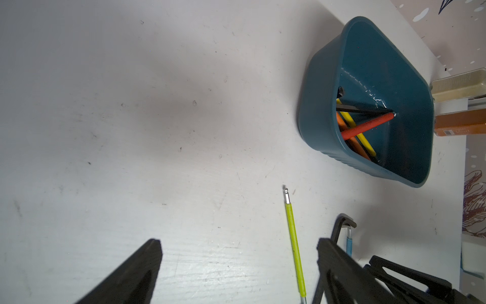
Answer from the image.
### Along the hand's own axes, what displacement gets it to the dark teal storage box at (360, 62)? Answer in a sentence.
To bring the fingertips to the dark teal storage box, the gripper must move 18.0 centimetres to the right, 8.0 centimetres up and 21.8 centimetres forward.

